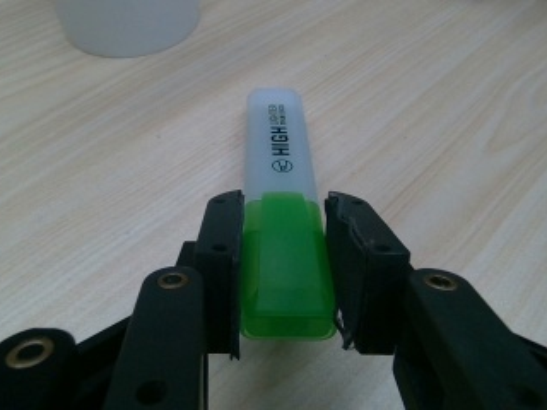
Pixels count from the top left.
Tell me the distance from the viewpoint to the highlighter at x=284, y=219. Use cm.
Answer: 10.0cm.
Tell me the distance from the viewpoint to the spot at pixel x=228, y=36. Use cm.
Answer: 21.9cm.
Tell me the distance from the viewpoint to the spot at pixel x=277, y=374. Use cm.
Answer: 11.6cm.
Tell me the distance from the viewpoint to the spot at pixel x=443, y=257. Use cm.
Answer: 14.3cm.
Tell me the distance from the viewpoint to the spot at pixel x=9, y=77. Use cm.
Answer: 19.1cm.
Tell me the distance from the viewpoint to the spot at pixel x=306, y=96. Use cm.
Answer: 19.1cm.
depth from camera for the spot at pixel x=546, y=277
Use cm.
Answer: Roughly 14.0cm.
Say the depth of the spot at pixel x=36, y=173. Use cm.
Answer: Roughly 15.5cm.
